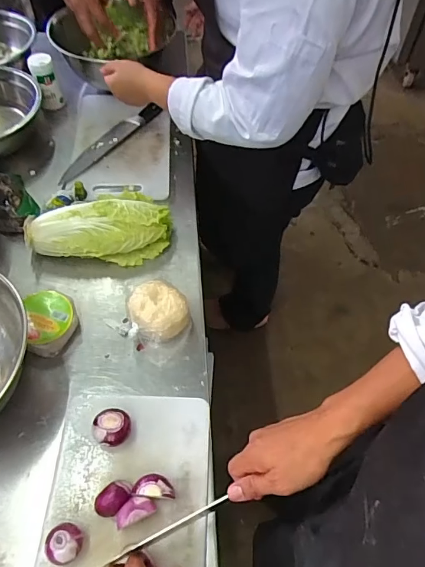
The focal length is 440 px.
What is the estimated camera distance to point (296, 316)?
1.619 meters

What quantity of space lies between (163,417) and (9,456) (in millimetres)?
212

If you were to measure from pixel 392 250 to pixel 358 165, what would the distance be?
101.2 cm

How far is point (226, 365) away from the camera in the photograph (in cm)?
153.4

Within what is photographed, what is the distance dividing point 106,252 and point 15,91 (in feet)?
1.723

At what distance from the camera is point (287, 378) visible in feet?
5.006

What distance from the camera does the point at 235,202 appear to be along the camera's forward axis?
95.7 cm

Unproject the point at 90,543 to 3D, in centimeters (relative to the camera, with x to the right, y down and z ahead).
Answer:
(-14.8, 31.5, 53.2)

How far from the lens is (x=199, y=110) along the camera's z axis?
0.716m

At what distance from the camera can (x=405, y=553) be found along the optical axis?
23.5cm

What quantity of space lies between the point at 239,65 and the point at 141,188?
0.309 metres

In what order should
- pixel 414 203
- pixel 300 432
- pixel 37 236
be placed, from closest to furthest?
pixel 300 432
pixel 37 236
pixel 414 203

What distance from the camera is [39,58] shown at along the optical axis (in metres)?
0.950

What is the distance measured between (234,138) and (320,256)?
1.135 meters

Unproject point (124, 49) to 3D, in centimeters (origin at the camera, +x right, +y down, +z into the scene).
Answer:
(-20.2, -53.9, 101.2)

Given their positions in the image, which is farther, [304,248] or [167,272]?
[304,248]

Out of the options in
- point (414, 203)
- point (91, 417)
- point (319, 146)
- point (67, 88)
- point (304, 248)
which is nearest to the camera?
point (91, 417)

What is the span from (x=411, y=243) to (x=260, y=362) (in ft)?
2.846

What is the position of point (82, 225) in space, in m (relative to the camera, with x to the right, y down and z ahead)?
(-0.213, -0.095, 0.723)

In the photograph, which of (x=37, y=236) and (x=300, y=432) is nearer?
(x=300, y=432)

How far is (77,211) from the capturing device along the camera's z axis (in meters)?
0.725

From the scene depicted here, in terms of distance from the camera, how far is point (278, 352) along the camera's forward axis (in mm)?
1565

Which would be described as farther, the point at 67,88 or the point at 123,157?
the point at 67,88
